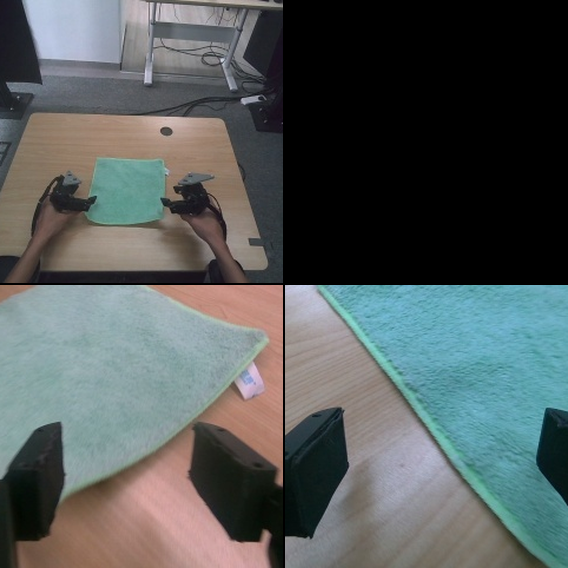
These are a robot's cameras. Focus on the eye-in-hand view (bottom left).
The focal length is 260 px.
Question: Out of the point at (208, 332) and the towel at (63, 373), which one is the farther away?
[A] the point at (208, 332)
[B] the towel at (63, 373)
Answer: [A]

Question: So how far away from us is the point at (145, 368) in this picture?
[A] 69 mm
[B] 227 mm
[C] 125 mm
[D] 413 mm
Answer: [B]

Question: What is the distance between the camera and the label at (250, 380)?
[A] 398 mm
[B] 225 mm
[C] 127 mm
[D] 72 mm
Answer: [B]

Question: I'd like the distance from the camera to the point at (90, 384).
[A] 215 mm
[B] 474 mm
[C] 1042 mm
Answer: [A]

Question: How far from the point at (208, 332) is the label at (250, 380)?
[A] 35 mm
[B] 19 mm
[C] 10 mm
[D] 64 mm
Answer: [D]

